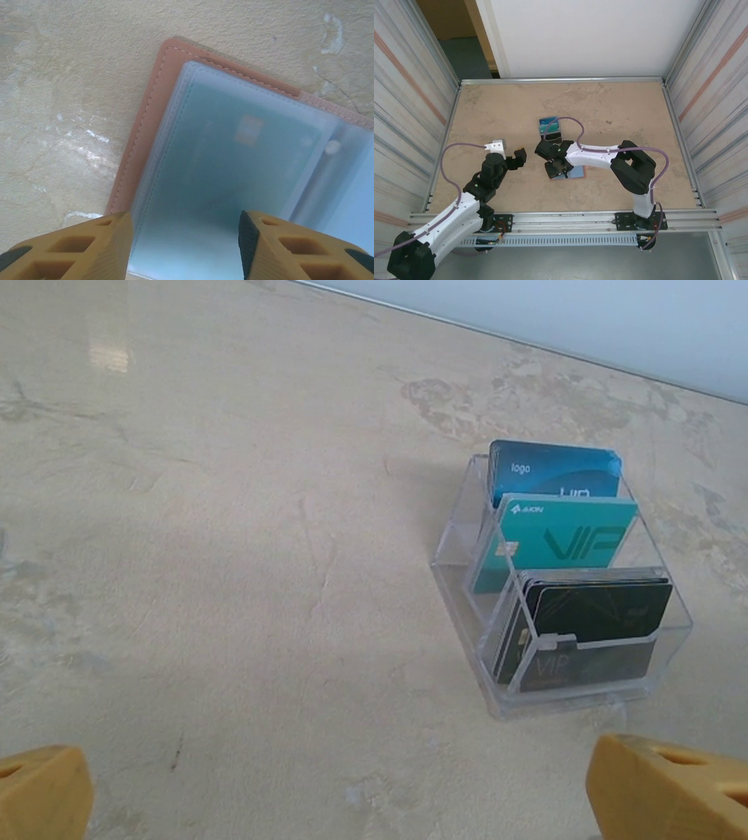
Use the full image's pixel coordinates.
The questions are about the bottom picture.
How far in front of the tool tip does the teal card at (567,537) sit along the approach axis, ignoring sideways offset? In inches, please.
About 6.9 inches.

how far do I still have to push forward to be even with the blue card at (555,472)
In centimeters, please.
About 19.6 centimeters.

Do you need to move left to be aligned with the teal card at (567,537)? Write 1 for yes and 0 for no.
0

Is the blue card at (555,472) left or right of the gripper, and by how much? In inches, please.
4.6 inches right.

